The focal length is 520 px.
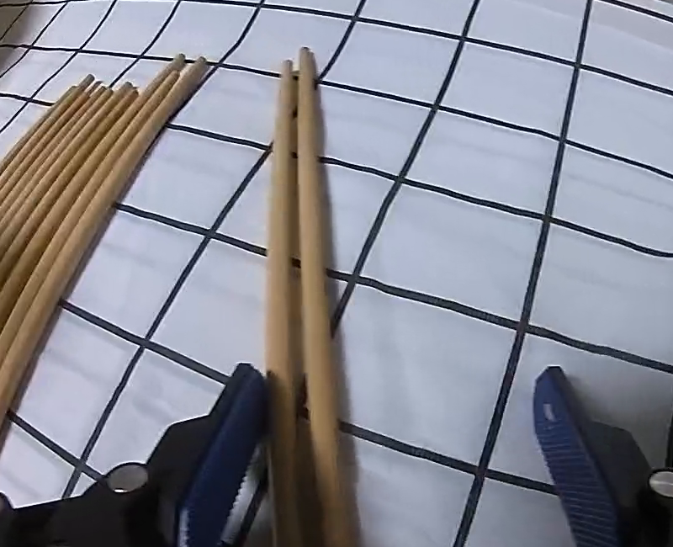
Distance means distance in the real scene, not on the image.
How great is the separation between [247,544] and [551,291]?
10.1 cm

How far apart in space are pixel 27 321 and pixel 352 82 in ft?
0.463

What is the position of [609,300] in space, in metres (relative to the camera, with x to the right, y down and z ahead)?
(0.074, 0.008, 0.127)

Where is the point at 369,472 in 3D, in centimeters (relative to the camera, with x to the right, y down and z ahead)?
(0.7, 4.6, 11.3)

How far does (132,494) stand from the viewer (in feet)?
0.236

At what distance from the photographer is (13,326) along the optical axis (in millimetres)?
140

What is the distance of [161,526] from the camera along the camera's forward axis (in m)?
0.070

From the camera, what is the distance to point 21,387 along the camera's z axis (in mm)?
131

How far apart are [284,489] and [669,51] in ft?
0.681

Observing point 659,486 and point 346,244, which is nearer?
point 659,486

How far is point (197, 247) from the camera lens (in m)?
0.152

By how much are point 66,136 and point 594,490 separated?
211 mm

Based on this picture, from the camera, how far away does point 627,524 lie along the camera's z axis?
0.203ft

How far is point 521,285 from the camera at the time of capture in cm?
13.3

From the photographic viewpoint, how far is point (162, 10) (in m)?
0.226

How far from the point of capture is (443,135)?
0.167m

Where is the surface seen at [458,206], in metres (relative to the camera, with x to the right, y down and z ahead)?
(0.036, -0.020, 0.150)

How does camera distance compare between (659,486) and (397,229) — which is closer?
(659,486)

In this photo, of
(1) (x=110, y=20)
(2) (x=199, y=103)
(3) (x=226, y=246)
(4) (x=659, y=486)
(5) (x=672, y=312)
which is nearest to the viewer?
(4) (x=659, y=486)

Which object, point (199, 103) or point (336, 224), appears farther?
point (199, 103)

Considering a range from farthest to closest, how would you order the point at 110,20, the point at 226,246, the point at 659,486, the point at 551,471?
the point at 110,20
the point at 226,246
the point at 551,471
the point at 659,486

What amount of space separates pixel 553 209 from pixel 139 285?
126 mm

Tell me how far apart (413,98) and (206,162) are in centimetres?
7.7
